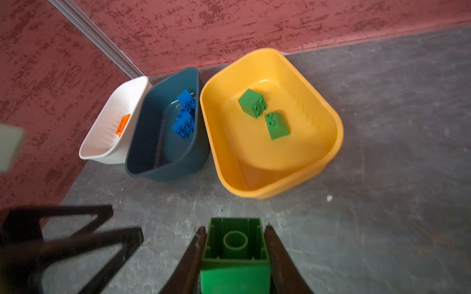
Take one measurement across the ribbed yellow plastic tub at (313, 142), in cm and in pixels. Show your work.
Physical size ≈ 16.3 cm
Edge pixels: (213, 157), (318, 92)
Apparent size = √((318 − 213)² + (157 − 92)²) = 123 px
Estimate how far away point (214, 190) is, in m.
0.289
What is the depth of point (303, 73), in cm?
32.9
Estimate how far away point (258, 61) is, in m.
0.325
